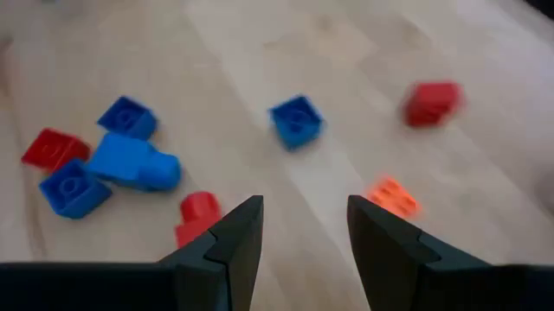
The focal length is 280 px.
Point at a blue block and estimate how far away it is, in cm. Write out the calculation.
Location: (72, 189)
Opposite edges: (58, 170), (90, 211)
Apparent size = sqrt((90 - 58)^2 + (211 - 170)^2) = 52 px
Physical size: about 3.9 cm
Distance = focal length * physical size / apparent size = 280 * 3.9 / 52 = 21.0 cm
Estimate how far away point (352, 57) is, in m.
0.27
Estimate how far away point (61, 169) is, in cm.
20.9
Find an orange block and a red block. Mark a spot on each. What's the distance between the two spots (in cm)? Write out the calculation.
Orange block: pixel (389, 195), depth: about 19.2 cm
Red block: pixel (56, 147), depth: about 22.0 cm
Offset in the image plane: about 25.4 cm
Depth offset = 22.0 - 19.2 = 2.8 cm
Distance = sqrt(offset in the image plane^2 + depth offset^2) = sqrt(25.4^2 + 2.8^2) = 25.6 cm
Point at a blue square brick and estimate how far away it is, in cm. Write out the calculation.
Location: (297, 119)
Opposite edges: (287, 101), (307, 141)
Apparent size = sqrt((307 - 287)^2 + (141 - 101)^2) = 45 px
Physical size: about 3.6 cm
Distance = focal length * physical size / apparent size = 280 * 3.6 / 45 = 22.4 cm
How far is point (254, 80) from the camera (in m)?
0.26
